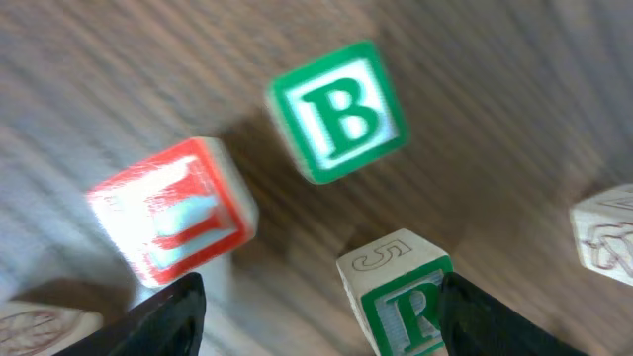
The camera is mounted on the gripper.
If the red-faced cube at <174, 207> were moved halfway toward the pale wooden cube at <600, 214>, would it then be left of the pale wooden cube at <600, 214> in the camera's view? yes
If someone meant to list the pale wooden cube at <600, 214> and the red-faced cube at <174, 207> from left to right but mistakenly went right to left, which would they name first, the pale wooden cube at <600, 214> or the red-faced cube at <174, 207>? the pale wooden cube
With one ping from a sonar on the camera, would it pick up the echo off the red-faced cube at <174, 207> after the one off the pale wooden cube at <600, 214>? no
